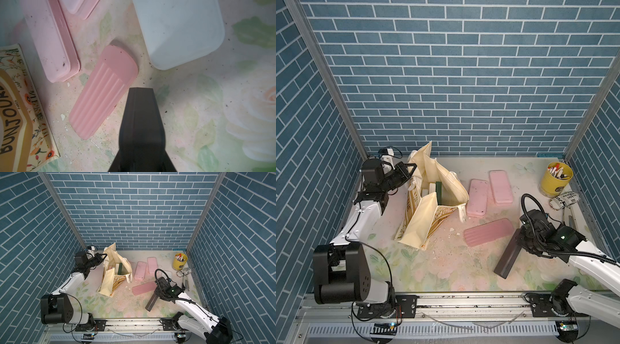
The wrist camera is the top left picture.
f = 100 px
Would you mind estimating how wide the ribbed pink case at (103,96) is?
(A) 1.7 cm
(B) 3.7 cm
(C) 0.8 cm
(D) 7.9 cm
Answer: D
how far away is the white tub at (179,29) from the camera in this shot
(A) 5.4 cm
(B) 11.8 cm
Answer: B
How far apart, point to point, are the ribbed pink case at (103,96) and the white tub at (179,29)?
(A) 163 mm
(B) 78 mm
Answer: A
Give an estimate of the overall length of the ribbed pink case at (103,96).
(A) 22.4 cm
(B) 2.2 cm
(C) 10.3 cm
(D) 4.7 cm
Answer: A
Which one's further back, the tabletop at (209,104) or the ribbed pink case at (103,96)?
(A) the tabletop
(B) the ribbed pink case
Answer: B
